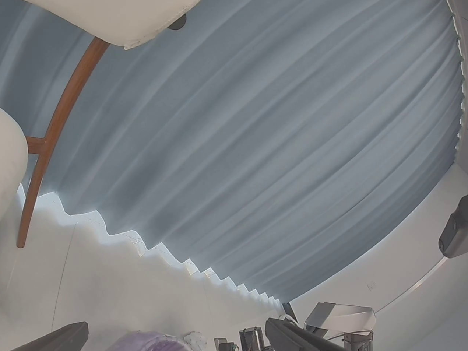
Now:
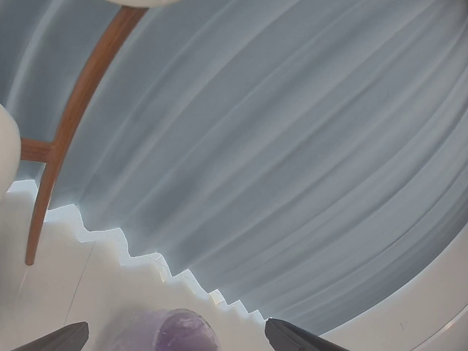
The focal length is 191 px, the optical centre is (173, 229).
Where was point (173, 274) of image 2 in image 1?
[148, 248]
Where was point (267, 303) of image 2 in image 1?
[236, 269]
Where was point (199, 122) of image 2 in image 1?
[160, 113]
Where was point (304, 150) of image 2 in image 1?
[254, 131]
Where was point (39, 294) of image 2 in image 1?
[32, 274]
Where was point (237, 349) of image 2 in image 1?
[212, 312]
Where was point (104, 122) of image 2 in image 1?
[78, 117]
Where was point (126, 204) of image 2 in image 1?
[101, 188]
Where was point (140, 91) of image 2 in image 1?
[108, 88]
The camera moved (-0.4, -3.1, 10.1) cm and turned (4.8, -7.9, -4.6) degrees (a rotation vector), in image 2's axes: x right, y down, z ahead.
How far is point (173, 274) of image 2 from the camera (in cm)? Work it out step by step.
Same point in image 1: (148, 248)
Lens distortion: small
Corrected for the turn = (148, 248) rotated by (-4.8, 7.9, 4.6) degrees = (172, 263)
Shift in y = 263 - 274 = -11 px
Pixels from centre = 263 - 229 = 34 px
Depth = (focal length * move down - pixels from centre * move ahead) / shift = (191 * (-3.1) - 34 * 10.1) / (-11) = (-592.1 - 343.4) / (-11) = -935.5 / (-11) = 85.0 cm
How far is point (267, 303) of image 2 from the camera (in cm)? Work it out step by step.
Same point in image 1: (236, 269)
Lens distortion: too large to triangulate
Depth ≈ 107.9 cm
